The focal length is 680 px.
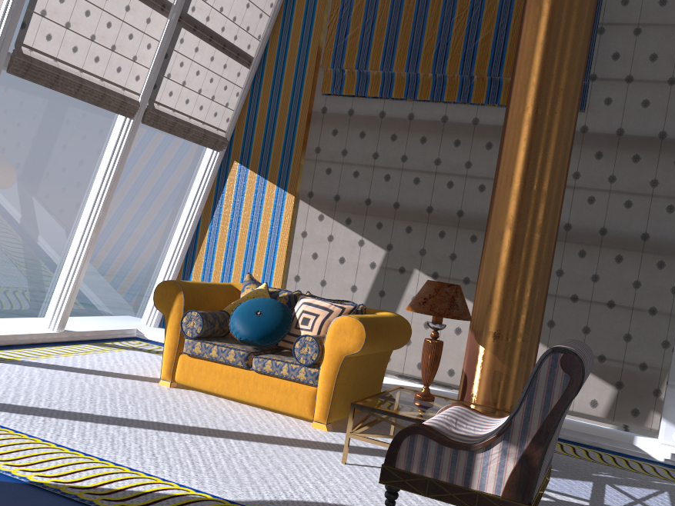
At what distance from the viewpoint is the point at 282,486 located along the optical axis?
3.45 meters

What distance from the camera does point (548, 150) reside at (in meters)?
4.60

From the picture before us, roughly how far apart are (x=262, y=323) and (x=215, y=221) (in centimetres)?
288

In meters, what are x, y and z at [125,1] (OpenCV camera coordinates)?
(-1.74, -2.07, 5.74)

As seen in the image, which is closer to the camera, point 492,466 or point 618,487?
point 492,466

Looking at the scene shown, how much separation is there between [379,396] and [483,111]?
471 centimetres

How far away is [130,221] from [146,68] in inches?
1015

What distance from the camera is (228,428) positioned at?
4.36 m

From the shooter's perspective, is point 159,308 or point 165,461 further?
point 159,308

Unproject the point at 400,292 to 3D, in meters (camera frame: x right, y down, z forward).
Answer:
(0.63, 0.40, 6.80)

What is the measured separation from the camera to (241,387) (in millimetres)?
4996

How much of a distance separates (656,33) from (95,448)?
5619 mm

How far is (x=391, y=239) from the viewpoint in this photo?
271 inches

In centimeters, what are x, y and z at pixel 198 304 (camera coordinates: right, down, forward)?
(-109, 41, 540)

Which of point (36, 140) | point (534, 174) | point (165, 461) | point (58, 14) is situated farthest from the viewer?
point (36, 140)

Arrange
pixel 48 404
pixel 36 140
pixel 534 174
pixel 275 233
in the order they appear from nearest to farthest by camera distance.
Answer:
pixel 48 404, pixel 534 174, pixel 275 233, pixel 36 140

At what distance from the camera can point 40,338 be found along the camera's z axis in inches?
247

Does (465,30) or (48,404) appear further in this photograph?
(465,30)

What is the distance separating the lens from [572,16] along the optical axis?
461 cm

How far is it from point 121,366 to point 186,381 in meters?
0.88

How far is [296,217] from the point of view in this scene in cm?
731

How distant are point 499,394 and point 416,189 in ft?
9.03

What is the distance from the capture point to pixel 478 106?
6625mm
